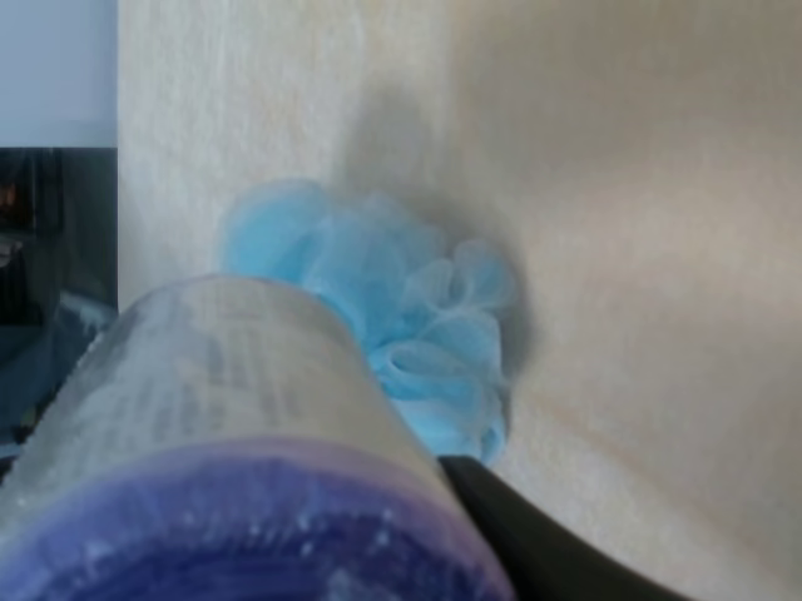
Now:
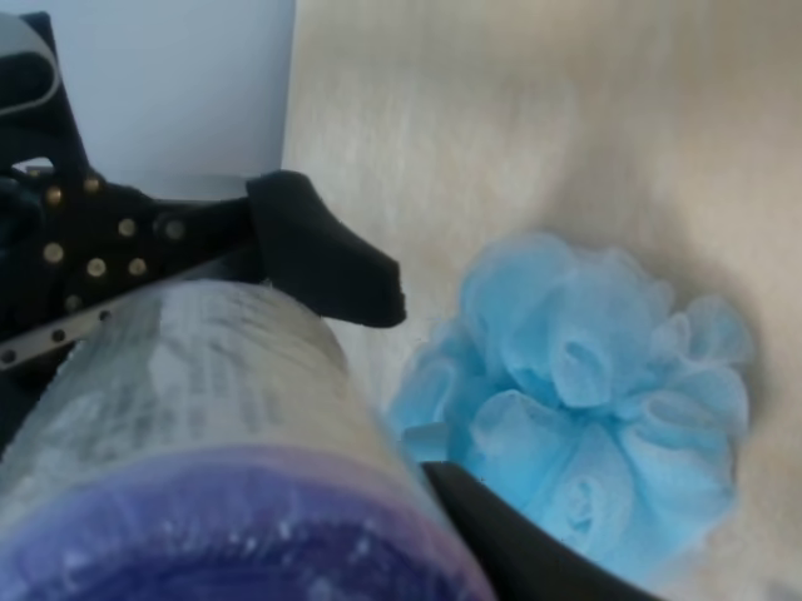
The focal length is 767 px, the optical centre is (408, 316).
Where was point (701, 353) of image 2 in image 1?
[456, 300]
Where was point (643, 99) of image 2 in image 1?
[424, 35]
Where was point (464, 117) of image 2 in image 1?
[273, 51]
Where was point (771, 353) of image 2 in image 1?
[533, 296]
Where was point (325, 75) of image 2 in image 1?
[148, 5]
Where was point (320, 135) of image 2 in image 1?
[148, 71]
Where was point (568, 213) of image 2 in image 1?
[367, 155]
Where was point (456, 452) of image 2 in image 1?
hidden
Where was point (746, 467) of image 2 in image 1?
[517, 408]
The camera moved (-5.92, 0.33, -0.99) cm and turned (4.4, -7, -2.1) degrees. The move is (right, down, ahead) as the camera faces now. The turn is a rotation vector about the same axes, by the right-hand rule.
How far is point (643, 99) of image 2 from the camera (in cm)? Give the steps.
In image 1: (424, 35)
Lens distortion: small
Corrected for the turn = (424, 35) rotated by (-4.4, 7, 2.1) degrees = (526, 100)
Parallax in x = 526 - 643 = -117 px
Pixels from centre = 526 - 408 = 118 px
Depth = (focal length * move right - pixels from centre * move ahead) / parallax = (767 * (-5.92) - 118 * (-0.99)) / (-117) = (-4540.64 - (-116.82)) / (-117) = -4423.82 / (-117) = 37.8 cm
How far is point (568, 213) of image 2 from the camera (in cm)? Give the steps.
In image 1: (367, 155)
Lens distortion: small
Corrected for the turn = (367, 155) rotated by (-4.4, 7, 2.1) degrees = (466, 216)
Parallax in x = 466 - 568 = -102 px
Pixels from centre = 466 - 408 = 58 px
Depth = (focal length * move right - pixels from centre * move ahead) / parallax = (767 * (-5.92) - 58 * (-0.99)) / (-102) = (-4540.64 - (-57.42)) / (-102) = -4483.22 / (-102) = 44.0 cm
